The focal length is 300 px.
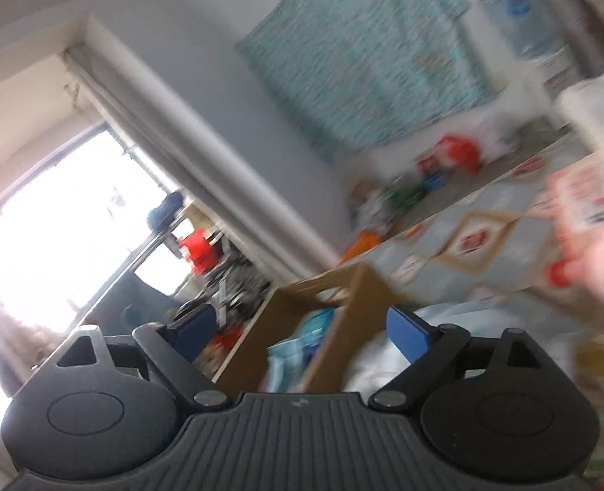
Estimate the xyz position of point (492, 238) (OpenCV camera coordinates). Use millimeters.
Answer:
(324, -10, 451)

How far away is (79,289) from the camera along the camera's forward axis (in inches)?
83.95

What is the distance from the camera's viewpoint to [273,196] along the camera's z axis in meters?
1.731

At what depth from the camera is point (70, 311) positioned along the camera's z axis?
6.657 feet

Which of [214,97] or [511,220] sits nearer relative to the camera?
[511,220]

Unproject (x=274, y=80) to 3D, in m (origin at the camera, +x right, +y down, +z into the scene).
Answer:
(-0.179, -1.076, 1.794)

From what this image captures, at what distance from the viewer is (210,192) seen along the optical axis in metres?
1.738

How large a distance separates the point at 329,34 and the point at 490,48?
0.918 meters

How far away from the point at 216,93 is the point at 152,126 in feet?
1.413

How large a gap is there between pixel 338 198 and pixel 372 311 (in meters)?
1.615

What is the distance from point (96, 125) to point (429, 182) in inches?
120.91

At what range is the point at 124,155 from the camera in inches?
103.46

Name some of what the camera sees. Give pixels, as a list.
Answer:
- bright window (51, 217)

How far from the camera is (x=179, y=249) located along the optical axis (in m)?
2.513

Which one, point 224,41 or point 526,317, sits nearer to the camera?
point 526,317

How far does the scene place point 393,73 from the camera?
1490 mm

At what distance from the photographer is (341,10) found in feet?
4.391

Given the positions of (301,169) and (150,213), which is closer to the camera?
(301,169)
